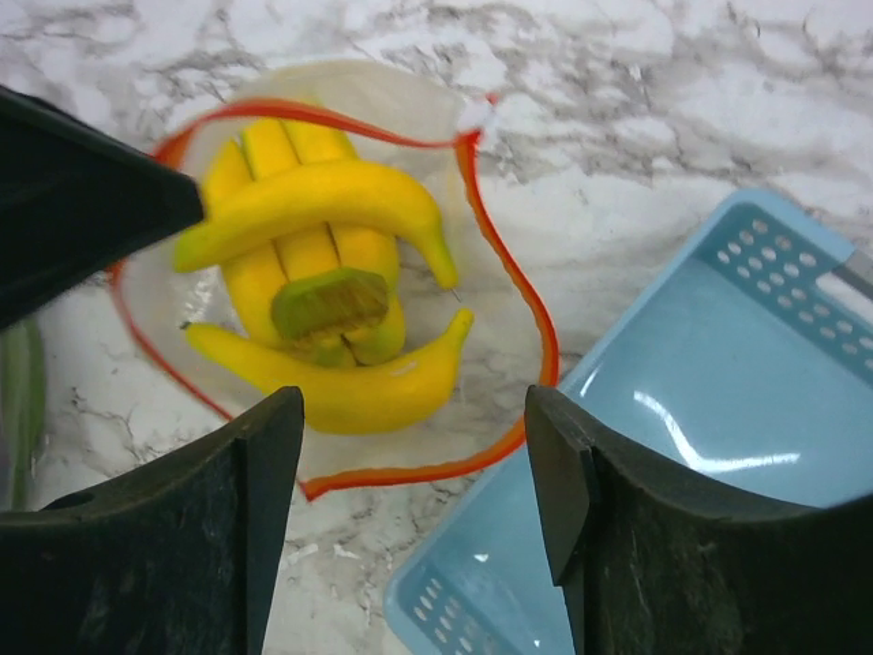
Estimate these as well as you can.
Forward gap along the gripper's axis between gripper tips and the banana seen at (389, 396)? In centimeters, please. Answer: 6.5 cm
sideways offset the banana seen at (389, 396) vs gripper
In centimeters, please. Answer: 1.7 cm left
